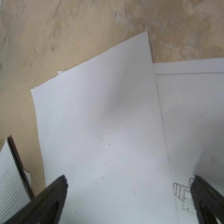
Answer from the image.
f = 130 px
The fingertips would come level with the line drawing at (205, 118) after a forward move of 24 millimetres.
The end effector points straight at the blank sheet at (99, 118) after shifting 34 millimetres left and 14 millimetres up.
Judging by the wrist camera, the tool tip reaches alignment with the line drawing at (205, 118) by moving up.
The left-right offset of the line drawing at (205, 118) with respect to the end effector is 60 millimetres right.
